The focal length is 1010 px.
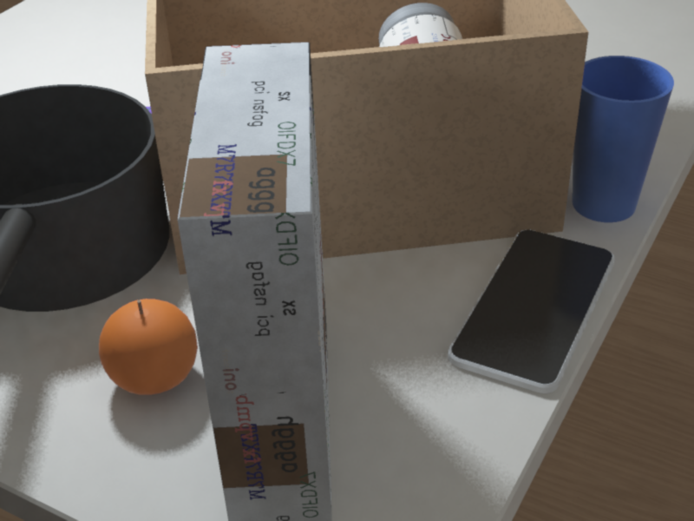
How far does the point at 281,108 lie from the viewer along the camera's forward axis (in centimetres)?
51.7

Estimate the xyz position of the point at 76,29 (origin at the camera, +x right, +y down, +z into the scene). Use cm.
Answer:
(-29.6, -25.3, 110.2)

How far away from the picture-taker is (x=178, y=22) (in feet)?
2.769

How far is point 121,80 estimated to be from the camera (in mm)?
1007

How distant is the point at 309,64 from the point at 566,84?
0.770 feet

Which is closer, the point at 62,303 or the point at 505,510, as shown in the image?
the point at 505,510

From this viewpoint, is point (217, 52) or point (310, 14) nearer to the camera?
point (217, 52)

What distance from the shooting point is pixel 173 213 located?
72.9cm

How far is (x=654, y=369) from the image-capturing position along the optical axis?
196.0 cm

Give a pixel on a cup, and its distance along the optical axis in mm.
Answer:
[617, 134], 739 mm

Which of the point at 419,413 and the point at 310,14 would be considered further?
the point at 310,14

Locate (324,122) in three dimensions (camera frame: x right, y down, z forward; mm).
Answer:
(-16, -96, 700)

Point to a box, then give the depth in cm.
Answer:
[260,280], 46.9 cm

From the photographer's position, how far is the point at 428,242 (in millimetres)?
779

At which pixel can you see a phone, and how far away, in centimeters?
(533, 311), 70.8 centimeters

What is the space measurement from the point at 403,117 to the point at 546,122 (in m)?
0.106

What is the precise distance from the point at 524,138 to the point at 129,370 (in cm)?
32.4

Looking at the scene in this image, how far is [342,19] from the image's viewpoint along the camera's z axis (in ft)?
2.833

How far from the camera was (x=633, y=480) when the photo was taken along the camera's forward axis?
175.2 centimetres

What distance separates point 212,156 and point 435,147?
27.6 centimetres
